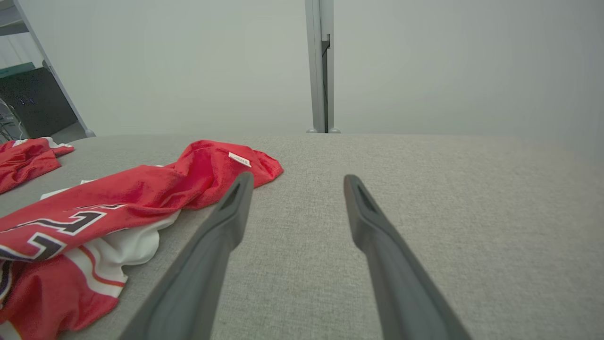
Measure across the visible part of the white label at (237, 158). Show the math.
Real span ≈ 2.6 cm
Opposite edges: (228, 154), (250, 164)
Apparent span = √((250 - 228)² + (164 - 154)²) = 24 px
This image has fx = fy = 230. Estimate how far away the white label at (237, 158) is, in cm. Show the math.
Depth = focal length · real span / apparent span = 230 · 2.6 / 24 = 24.9 cm
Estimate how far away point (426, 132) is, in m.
0.650
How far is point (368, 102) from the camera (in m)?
0.642
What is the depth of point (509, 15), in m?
0.467
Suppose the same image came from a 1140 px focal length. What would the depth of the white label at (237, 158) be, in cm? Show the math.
Depth = focal length · real span / apparent span = 1140 · 2.6 / 24 = 123.5 cm
